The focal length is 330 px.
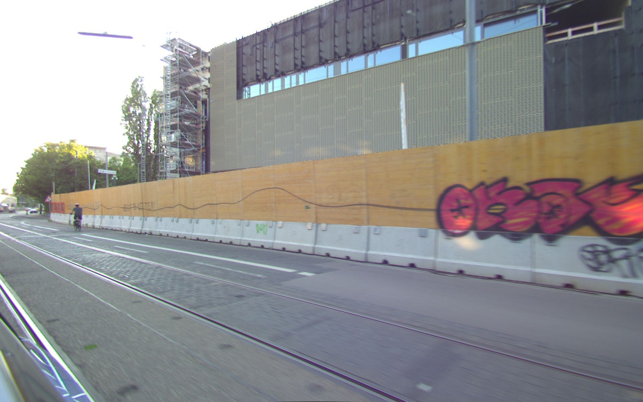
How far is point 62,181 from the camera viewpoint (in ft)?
166

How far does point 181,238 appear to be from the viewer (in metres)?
16.7

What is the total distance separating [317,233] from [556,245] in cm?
631

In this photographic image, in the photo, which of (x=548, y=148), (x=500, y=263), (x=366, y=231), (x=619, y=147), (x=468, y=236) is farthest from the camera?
(x=366, y=231)

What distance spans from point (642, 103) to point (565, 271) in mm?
19893

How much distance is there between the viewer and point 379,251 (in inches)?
362

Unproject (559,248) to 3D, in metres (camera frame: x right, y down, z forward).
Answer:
(4.72, 0.91, 6.50)

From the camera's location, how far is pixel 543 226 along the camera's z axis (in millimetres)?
6696

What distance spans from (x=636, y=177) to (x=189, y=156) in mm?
41181

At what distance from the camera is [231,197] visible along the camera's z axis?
14.1 meters

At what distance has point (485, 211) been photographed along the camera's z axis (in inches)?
293

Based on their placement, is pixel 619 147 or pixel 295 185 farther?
pixel 295 185

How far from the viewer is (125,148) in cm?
5519

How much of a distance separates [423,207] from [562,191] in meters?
2.87

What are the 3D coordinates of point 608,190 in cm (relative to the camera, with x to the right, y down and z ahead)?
(526, -17, 601)

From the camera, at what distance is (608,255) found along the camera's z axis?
19.8 feet

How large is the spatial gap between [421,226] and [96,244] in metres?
13.5

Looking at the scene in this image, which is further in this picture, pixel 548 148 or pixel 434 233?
pixel 434 233

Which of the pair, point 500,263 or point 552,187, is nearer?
point 552,187

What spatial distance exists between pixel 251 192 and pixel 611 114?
21.6m

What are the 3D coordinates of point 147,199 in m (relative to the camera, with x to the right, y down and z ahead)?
(-9.95, -0.02, 19.65)

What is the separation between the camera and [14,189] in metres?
69.0

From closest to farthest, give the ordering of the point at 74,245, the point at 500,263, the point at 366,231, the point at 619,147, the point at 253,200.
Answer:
the point at 619,147, the point at 500,263, the point at 366,231, the point at 253,200, the point at 74,245
